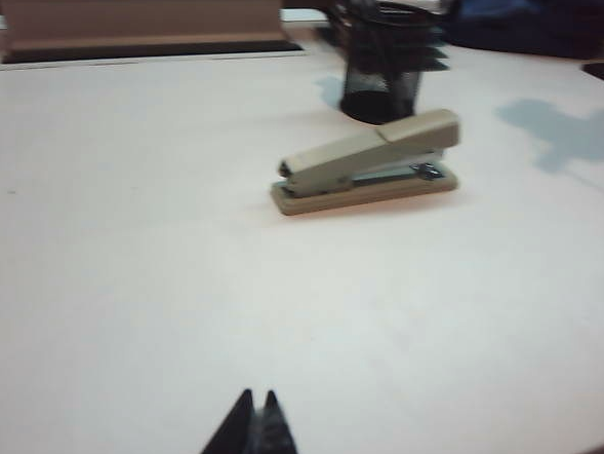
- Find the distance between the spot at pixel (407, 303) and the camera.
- 29 cm
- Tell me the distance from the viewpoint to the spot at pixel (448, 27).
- 71 cm
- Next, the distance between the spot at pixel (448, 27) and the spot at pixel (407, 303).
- 57 cm
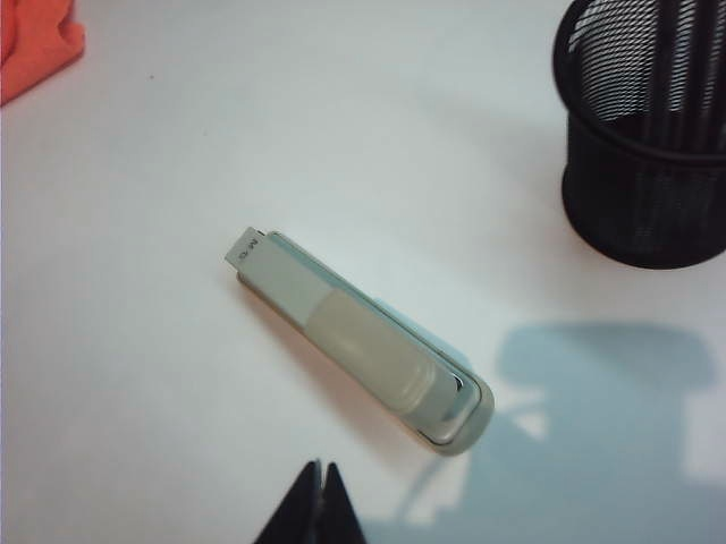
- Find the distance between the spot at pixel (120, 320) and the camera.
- 33 cm
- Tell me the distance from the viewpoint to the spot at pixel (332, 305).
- 23 cm
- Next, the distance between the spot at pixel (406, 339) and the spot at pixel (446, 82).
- 18 cm
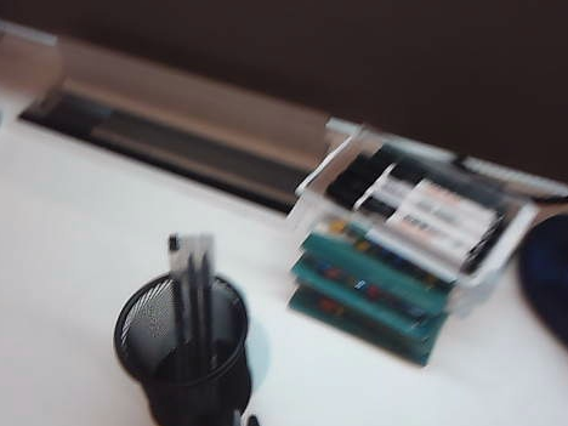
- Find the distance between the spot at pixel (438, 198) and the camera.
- 47 cm
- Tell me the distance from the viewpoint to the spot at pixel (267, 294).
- 51 cm
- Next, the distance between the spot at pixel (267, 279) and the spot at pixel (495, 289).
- 21 cm
